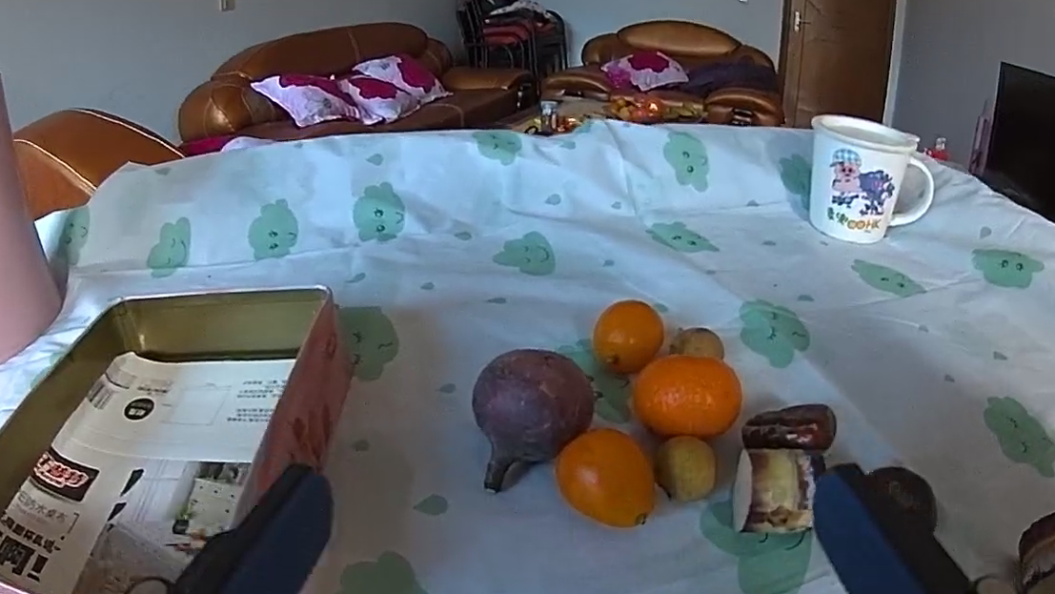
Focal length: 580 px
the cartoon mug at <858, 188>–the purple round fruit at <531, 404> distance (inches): 14.6
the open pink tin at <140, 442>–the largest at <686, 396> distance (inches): 10.5
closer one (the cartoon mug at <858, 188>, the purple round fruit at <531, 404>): purple round fruit
